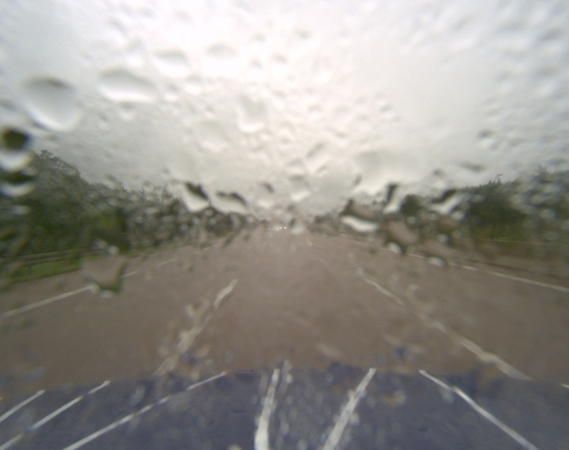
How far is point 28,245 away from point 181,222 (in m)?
39.3

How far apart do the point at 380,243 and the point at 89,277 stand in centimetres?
1660

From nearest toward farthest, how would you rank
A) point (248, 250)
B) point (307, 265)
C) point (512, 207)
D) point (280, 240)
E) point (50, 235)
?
point (307, 265) < point (248, 250) < point (280, 240) < point (50, 235) < point (512, 207)

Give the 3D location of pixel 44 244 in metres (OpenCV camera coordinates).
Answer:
(-24.99, 2.08, 28.62)

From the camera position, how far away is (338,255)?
14121 mm

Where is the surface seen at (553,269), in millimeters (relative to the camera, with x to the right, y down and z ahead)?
(6843, 1138, 7404)

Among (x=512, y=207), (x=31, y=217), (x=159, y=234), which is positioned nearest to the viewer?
(x=31, y=217)

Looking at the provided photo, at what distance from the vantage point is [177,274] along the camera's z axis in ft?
32.9

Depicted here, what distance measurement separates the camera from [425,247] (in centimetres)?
1383

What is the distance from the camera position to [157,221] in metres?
59.3

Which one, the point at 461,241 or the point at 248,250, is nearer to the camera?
the point at 461,241

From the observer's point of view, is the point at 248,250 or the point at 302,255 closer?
the point at 302,255

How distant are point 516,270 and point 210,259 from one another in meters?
11.9

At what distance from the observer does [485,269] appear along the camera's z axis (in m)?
9.41

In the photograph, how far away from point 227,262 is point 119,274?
14.2 ft

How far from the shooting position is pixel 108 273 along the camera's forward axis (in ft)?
35.1

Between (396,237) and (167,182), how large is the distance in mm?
55906

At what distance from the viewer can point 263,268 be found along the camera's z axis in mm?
10616

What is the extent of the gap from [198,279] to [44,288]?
4428mm

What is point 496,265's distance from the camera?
9163 millimetres

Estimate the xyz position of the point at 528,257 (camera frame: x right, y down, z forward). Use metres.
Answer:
(6.84, 0.91, 8.13)

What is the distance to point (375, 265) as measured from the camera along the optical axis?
1084cm

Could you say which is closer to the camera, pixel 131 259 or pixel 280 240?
pixel 131 259
